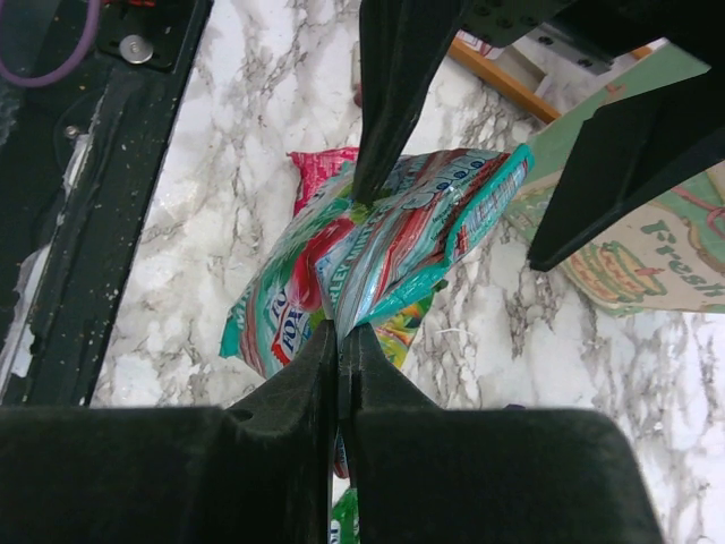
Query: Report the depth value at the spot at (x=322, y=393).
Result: Approx. 8.6 cm.
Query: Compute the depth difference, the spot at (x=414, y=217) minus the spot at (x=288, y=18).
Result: Approx. -33.1 cm.
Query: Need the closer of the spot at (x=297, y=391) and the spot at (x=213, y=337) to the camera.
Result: The spot at (x=297, y=391).
